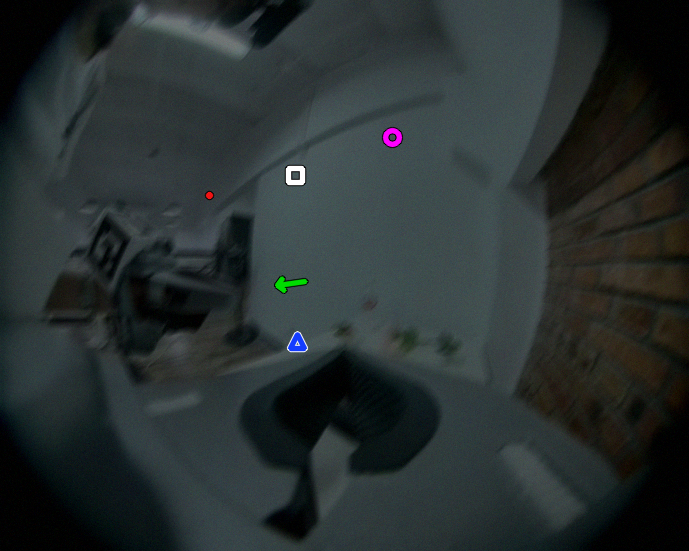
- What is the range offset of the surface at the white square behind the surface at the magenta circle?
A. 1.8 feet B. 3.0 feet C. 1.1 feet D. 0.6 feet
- A.
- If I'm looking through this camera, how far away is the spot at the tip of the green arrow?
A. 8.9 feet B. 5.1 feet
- B.
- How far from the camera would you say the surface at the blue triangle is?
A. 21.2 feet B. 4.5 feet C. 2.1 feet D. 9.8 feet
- B.
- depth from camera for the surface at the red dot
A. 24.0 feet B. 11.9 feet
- B.
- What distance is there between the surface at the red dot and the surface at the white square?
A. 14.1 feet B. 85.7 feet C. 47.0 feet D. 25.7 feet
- A.
